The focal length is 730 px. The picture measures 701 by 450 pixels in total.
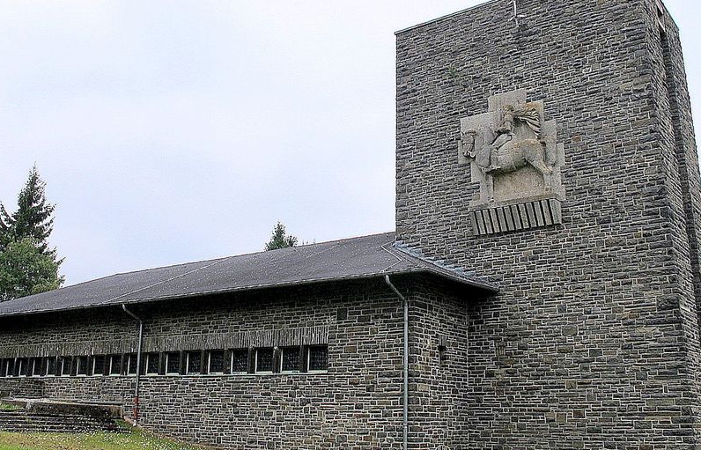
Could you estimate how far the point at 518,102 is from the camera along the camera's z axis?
16.1 metres

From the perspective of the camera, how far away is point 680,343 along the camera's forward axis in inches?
522

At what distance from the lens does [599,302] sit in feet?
46.7

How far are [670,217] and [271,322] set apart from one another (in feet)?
27.8

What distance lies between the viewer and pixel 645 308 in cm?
1373

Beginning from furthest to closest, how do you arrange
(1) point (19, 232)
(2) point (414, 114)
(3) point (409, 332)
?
(1) point (19, 232) → (2) point (414, 114) → (3) point (409, 332)

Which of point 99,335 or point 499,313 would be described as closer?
point 499,313

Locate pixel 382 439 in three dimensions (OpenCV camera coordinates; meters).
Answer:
(0.62, 4.11, 13.83)

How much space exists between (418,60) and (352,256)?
516cm

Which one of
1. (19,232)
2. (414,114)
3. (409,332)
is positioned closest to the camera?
(409,332)

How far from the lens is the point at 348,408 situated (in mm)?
14393

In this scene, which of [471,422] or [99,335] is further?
[99,335]

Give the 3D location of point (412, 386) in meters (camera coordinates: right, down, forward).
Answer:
(1.19, 3.08, 13.81)

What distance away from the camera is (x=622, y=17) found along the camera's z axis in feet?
50.3

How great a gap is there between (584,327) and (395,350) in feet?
12.4

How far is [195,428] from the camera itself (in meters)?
16.4

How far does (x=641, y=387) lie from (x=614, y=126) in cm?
528

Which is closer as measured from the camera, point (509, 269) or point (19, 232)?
point (509, 269)

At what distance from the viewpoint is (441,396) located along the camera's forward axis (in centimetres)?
1441

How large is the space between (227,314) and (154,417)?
10.3 ft

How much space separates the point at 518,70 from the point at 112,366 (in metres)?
12.3

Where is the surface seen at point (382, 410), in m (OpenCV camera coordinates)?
(0.62, 3.59, 13.97)

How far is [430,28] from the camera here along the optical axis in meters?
18.0
